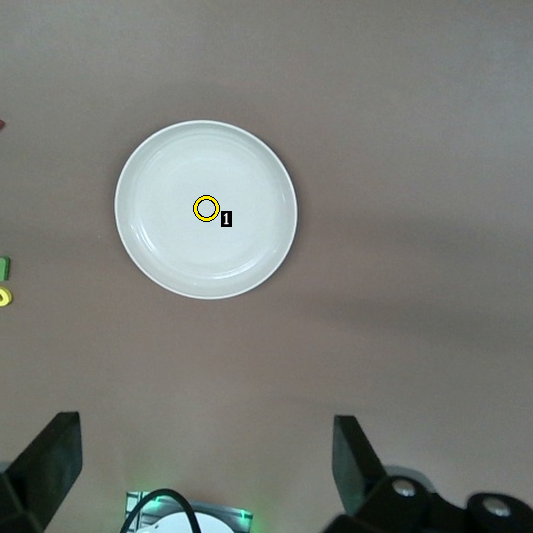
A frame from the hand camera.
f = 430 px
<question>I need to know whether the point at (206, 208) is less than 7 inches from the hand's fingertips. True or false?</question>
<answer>false</answer>
